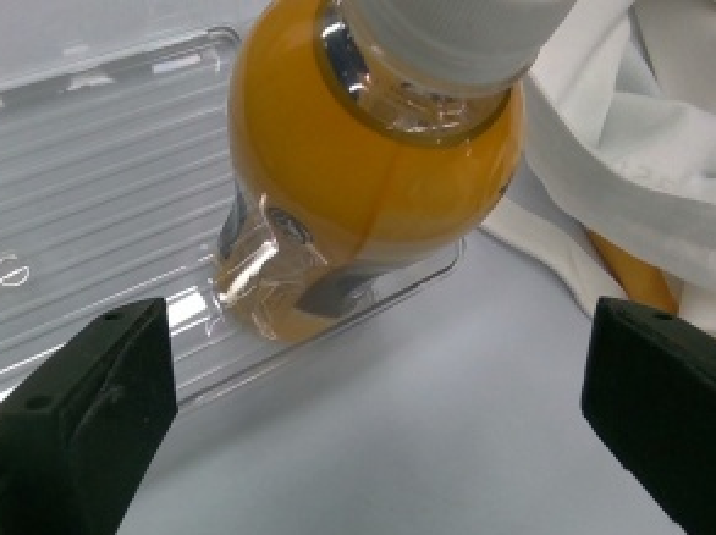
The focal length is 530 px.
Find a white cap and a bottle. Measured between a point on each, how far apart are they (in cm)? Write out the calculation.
White cap: at (470, 42), depth ≈ 7.0 cm
Bottle: at (377, 96), depth ≈ 8.2 cm
Offset in the image plane ≈ 1.2 cm
Depth offset = 8.2 − 7.0 = 1.2 cm
Distance = √(offset in the image plane² + depth offset²) = √(1.2² + 1.2²) = 1.7 cm
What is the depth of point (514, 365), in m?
0.239
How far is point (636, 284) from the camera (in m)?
0.254
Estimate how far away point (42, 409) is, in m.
0.063
